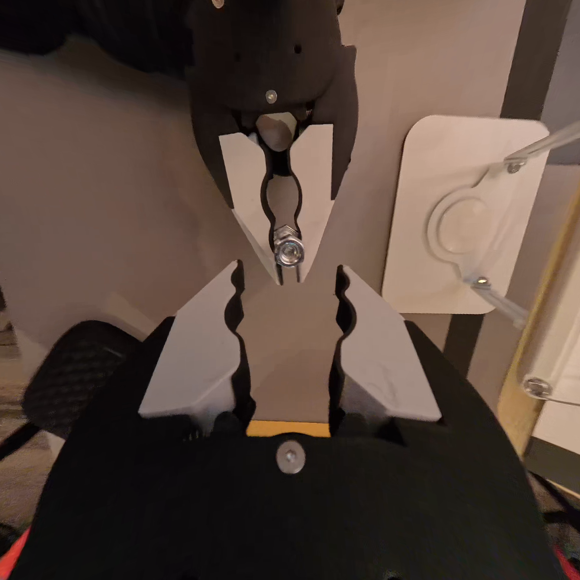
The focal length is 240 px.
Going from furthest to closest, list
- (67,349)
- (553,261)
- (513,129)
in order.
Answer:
(67,349), (513,129), (553,261)

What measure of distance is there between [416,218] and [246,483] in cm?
31.8

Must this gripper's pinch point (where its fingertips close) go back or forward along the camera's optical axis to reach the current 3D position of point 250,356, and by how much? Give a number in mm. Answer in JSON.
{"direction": "forward", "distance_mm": 184}

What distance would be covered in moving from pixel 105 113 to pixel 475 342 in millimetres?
532

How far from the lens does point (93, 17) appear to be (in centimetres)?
17.4

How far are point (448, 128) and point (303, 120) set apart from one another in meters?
0.217

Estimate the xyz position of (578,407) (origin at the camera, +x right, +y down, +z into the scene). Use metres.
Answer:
(0.181, 0.073, 0.152)

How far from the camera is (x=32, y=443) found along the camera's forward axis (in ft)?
4.049

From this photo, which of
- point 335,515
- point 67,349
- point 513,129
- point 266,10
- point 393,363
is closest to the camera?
point 335,515

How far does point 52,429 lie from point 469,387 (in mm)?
478

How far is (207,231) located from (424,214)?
260 mm

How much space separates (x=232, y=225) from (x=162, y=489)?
0.888 feet

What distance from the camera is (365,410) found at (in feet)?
0.217

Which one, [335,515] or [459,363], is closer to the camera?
[335,515]

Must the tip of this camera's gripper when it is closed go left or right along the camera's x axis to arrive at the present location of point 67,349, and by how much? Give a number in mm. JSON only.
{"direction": "left", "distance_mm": 272}

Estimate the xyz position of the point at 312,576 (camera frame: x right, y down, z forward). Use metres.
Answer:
(0.003, 0.043, 0.036)

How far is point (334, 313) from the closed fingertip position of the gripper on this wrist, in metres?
0.189

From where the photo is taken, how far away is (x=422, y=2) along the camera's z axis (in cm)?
23.7

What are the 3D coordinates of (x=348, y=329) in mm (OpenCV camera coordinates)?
(23, 16, 97)

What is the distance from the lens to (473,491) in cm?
4.8

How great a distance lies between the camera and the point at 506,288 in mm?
322

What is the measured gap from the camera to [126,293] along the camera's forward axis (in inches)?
11.91

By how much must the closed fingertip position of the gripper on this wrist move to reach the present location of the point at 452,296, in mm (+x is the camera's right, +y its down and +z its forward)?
(215, 23, 171)

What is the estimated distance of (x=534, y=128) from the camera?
0.885ft

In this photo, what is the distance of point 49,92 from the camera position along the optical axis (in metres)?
0.242

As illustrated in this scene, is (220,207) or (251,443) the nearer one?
(251,443)

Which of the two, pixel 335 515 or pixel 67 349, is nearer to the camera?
pixel 335 515
